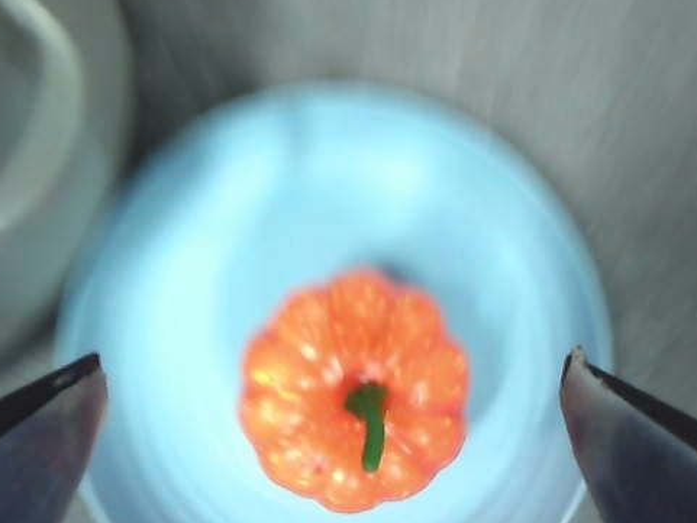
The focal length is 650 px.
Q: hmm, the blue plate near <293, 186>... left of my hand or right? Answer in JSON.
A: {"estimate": "left"}
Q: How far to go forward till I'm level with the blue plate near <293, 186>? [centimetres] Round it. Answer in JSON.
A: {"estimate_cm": 15}
